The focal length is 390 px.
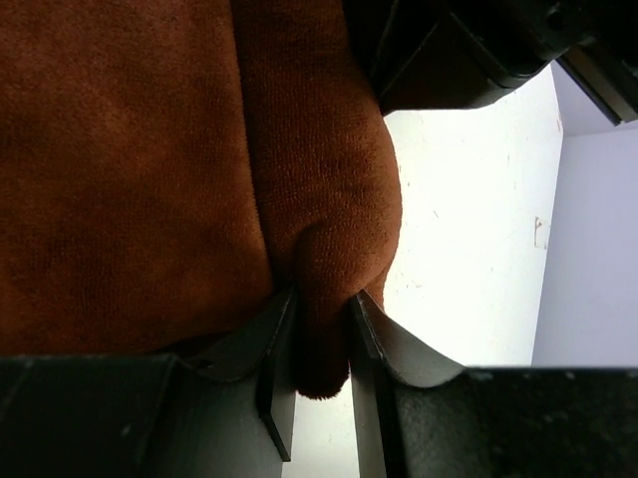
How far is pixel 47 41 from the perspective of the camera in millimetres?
87

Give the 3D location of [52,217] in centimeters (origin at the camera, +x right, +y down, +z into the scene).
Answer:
(-6.6, -0.7, 9.3)

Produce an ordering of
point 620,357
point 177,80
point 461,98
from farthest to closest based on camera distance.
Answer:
1. point 620,357
2. point 177,80
3. point 461,98

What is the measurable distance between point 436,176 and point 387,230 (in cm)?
17.4

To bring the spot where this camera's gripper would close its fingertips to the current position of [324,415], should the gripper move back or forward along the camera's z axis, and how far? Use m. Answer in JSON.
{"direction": "forward", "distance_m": 0.051}

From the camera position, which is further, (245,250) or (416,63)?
(245,250)

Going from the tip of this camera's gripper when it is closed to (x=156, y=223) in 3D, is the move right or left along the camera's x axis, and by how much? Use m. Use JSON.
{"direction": "left", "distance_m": 0.047}

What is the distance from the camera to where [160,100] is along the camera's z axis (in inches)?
4.23

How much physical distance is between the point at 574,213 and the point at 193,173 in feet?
2.41

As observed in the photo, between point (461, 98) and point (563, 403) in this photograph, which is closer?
point (563, 403)

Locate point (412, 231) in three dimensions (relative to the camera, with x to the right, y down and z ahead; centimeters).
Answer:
(5.8, -0.9, 26.6)

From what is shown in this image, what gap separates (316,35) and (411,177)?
0.16 metres

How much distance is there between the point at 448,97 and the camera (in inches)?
3.63

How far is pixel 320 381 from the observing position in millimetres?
134

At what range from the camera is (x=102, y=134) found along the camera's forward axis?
0.318ft

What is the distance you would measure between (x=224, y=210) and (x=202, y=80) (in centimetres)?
3.9

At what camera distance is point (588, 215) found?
26.19 inches

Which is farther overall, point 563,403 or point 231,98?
point 231,98

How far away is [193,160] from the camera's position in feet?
0.39

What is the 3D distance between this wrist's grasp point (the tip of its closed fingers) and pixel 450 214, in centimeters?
20.0

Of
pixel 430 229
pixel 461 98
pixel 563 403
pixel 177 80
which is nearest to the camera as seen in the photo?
pixel 563 403

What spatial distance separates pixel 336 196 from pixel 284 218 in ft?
0.06

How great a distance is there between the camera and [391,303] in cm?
24.9

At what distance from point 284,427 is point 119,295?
0.06 metres

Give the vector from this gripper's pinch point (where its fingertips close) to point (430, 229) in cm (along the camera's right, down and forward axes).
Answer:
(7.7, -2.9, 14.0)

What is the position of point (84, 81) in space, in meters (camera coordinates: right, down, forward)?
(-0.058, -0.039, 0.093)

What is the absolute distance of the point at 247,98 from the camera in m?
0.13
